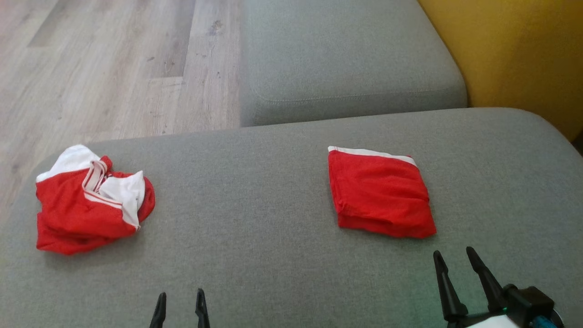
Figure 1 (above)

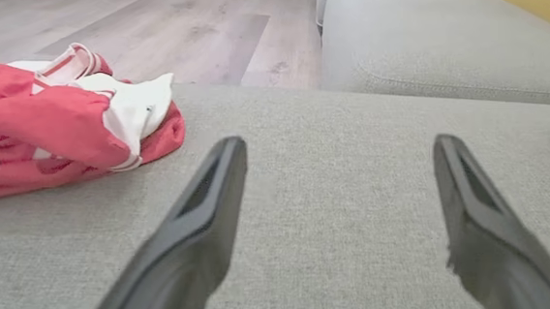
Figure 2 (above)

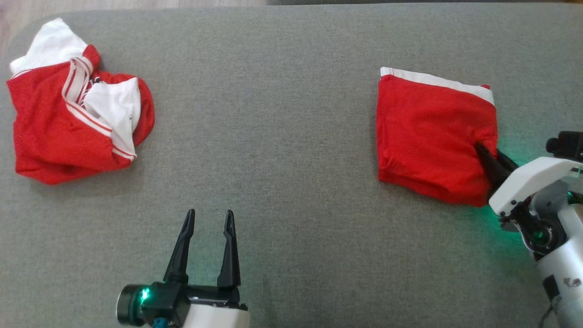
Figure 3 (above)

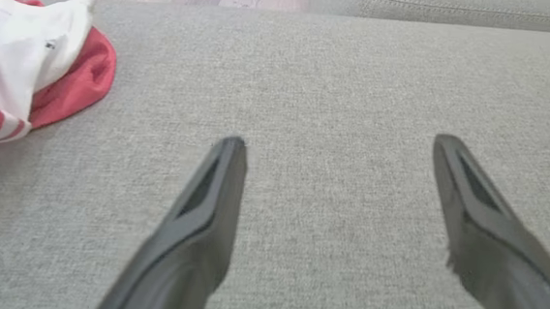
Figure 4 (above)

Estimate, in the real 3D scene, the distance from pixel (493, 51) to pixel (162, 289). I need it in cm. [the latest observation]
Approx. 34.6 centimeters
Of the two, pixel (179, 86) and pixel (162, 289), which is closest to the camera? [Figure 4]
Pixel (162, 289)
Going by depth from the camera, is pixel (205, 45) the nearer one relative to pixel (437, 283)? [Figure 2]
No
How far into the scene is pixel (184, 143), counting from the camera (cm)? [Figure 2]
Approx. 37.8 centimeters
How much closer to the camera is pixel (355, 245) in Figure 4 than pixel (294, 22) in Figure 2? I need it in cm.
213.6 centimeters
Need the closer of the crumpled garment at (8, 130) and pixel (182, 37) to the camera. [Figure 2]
The crumpled garment at (8, 130)
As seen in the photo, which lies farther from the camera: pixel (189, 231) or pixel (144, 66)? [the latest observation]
Pixel (144, 66)
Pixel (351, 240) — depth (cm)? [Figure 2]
Approx. 28.2 centimeters
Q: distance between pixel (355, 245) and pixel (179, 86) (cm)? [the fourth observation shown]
Approx. 14.6 centimeters
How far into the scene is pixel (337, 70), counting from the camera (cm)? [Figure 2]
Approx. 85.3 centimeters
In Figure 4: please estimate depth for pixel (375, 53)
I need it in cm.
Approx. 33.0 centimeters
